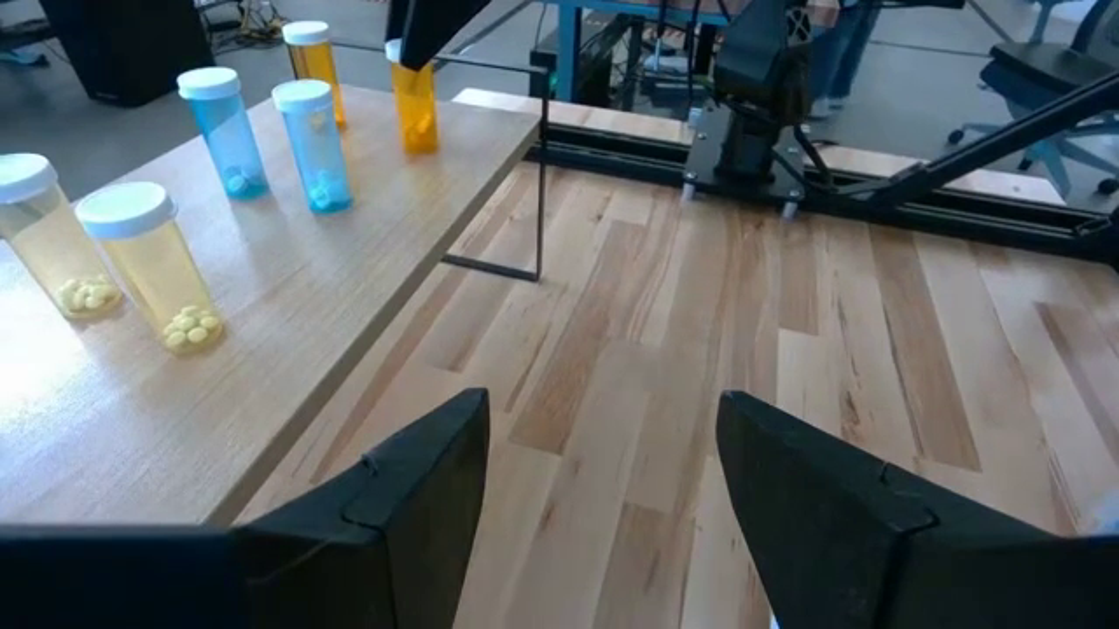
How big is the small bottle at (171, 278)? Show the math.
True size: about 6.6 cm
Opposite edges: (108, 186), (215, 342)
Apparent size = sqrt((215 - 108)^2 + (342 - 186)^2) = 189 px
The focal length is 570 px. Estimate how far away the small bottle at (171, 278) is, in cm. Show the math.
Distance = focal length * true size / apparent size = 570 * 6.6 / 189 = 19.9 cm
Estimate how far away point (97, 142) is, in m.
2.354
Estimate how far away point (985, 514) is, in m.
0.062
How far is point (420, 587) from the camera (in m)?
0.069
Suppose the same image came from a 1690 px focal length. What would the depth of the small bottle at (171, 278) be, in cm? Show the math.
Distance = focal length * true size / apparent size = 1690 * 6.6 / 189 = 59.0 cm
